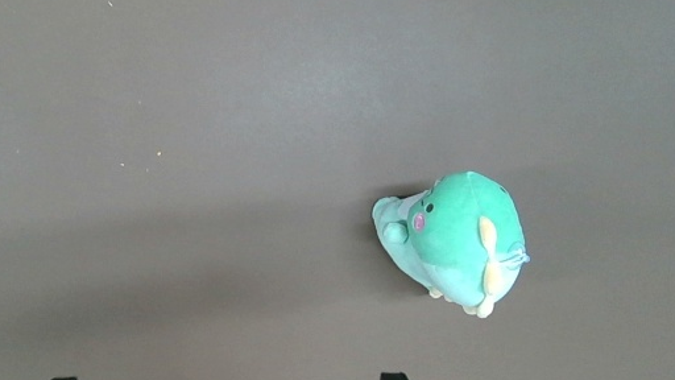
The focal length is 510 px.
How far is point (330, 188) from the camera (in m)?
0.60
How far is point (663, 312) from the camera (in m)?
0.62
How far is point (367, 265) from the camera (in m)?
0.61
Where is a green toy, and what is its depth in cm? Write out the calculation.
Pixel: (452, 235)
Endpoints: (434, 187), (481, 317)
Size in pixels = √((481 − 434)² + (317 − 187)²) = 138 px
True size ≈ 12.3 cm
Depth = focal length × true size / size in pixels = 510 × 12.3 / 138 = 45.5 cm
